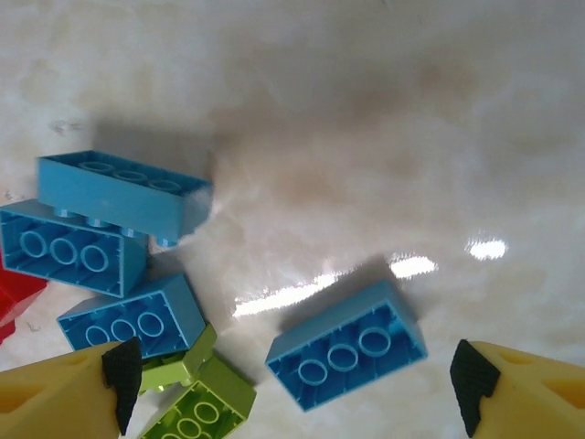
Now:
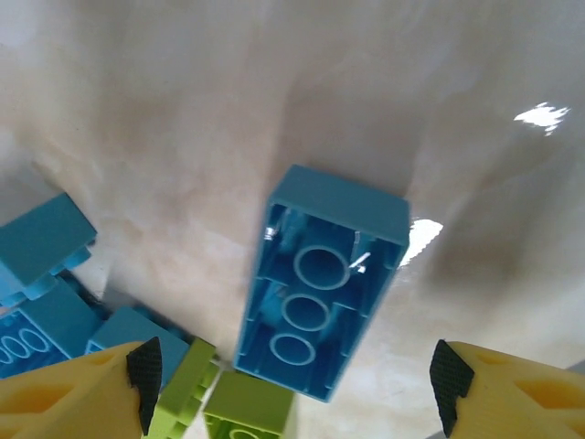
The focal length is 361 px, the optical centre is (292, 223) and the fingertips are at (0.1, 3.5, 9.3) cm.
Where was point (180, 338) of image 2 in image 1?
[201, 317]
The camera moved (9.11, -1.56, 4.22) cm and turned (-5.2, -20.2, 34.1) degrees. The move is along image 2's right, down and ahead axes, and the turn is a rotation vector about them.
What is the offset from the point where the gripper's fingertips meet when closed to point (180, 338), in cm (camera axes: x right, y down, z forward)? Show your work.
In image 1: (201, 317)
Lens distortion: small
With the camera's turn undone = (201, 317) rotated by (5.2, 20.2, -34.1) degrees = (381, 281)
Parallax in x = 381 - 180 = 201 px
Pixels from centre = 381 - 292 = 89 px
Depth = (focal length * move right - pixels from centre * move ahead) / parallax = (361 * 9.11 - 89 * 4.22) / 201 = (3288.71 - 375.58) / 201 = 2913.13 / 201 = 14.5 cm
Right of the camera = (x - centre x) * depth / focal length = (180 - 292) * 14.5 / 361 = -4.5 cm
Down from the camera = (y - centre y) * depth / focal length = (338 - 223) * 14.5 / 361 = 4.6 cm
Offset = (right, down, depth) - fingertips = (-4.5, 4.6, 14.5) - (0.1, 3.5, 9.3) = (-4.6, 1.1, 5.2) cm
Between the fingers? no
